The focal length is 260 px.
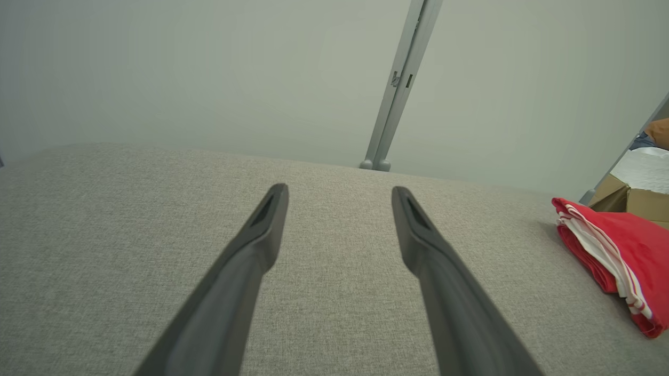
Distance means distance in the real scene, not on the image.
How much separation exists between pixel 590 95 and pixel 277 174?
3.103ft

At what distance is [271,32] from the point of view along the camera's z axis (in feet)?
1.675

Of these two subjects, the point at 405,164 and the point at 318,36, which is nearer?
the point at 318,36

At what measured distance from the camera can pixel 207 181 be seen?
0.311m

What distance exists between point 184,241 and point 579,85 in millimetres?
1015

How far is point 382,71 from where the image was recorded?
62.4 centimetres

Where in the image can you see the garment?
[630, 247]

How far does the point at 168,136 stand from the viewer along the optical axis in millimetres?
569

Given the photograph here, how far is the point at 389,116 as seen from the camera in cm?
69.8

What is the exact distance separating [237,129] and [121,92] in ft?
0.752

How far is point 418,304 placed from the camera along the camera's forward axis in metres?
0.230

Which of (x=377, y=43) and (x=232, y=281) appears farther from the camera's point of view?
(x=377, y=43)

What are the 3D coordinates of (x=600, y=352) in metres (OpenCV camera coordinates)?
(0.244, 0.152, 0.228)

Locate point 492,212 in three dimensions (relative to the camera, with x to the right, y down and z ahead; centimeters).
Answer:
(23.7, 3.6, 39.1)

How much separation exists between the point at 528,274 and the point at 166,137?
0.685 metres

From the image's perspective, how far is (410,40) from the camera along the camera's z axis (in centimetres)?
59.6

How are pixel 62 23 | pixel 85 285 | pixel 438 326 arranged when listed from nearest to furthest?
pixel 438 326
pixel 85 285
pixel 62 23

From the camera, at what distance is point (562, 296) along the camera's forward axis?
0.274m
